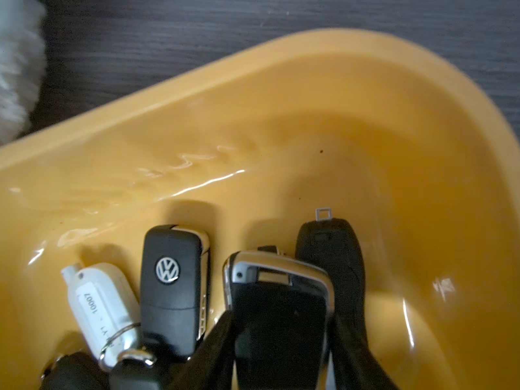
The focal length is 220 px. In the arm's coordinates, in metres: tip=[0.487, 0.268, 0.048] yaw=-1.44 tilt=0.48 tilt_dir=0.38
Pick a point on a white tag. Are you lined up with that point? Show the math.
White tag: at (98, 304)
Going straight down, the gripper lands at: (291, 320)
Error right in the picture ≈ -0.108 m
Error up in the picture ≈ -0.006 m, ignoring height (the point only appears above the landing spot because of the viewpoint)
Picture right, in the arm's axes = (cos(yaw), sin(yaw)) = (cos(-1.44), sin(-1.44)) = (0.130, -0.991)
Picture up, in the arm's axes = (-sin(yaw), cos(yaw)) = (0.991, 0.130)
Move = error right × picture right + error up × picture up = -0.108 × (0.130, -0.991) + (-0.006) × (0.991, 0.130) = (-0.020, 0.106) m
Goal = tip + move = (0.487, 0.268) + (-0.020, 0.106) = (0.467, 0.374) m
Distance to move = √((-0.020)² + 0.106²) = 0.108 m
Lined up (within 0.02 m)? 0.108 ≥ 0.02, so no
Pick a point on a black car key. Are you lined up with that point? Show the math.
Black car key: at (277, 304)
Going straight down, the gripper lands at: (291, 320)
Error right in the picture ≈ -0.003 m
Error up in the picture ≈ 0.015 m
Picture right, in the arm's axes = (cos(yaw), sin(yaw)) = (cos(-1.44), sin(-1.44)) = (0.130, -0.991)
Picture up, in the arm's axes = (-sin(yaw), cos(yaw)) = (0.991, 0.130)
Move = error right × picture right + error up × picture up = -0.003 × (0.130, -0.991) + 0.015 × (0.991, 0.130) = (0.014, 0.005) m
Goal = tip + move = (0.487, 0.268) + (0.014, 0.005) = (0.501, 0.273) m
Distance to move = √(0.014² + 0.005²) = 0.015 m
Lined up (within 0.02 m)? 0.015 < 0.02, so yes
